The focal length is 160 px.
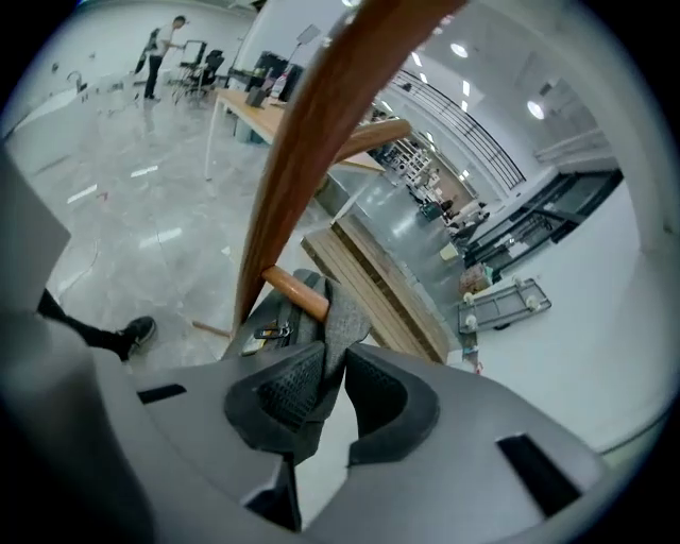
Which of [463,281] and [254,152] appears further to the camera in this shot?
[463,281]

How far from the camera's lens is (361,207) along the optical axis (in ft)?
5.444

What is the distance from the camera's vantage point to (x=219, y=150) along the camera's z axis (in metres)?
1.382

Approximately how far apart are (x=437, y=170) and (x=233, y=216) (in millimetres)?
6402

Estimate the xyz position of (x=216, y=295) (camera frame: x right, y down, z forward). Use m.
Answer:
(-0.722, 0.171, 0.816)

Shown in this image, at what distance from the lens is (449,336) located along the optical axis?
58.70 inches

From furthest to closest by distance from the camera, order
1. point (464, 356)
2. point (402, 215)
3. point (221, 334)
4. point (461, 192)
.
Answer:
point (461, 192)
point (402, 215)
point (464, 356)
point (221, 334)

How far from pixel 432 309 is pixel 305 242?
4.735ft

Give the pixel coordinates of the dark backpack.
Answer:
(266, 333)

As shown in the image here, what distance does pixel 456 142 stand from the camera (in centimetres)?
386.3

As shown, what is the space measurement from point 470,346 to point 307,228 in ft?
7.207

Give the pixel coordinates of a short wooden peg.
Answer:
(295, 293)

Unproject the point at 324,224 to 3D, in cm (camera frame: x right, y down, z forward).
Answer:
(-13.5, -44.5, 164.1)

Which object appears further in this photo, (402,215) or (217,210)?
(402,215)

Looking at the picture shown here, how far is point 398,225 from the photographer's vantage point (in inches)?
79.91

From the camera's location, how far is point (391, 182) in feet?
10.695

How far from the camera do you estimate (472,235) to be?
4124 mm

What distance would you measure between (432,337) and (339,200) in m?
1.703

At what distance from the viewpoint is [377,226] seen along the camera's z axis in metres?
1.628
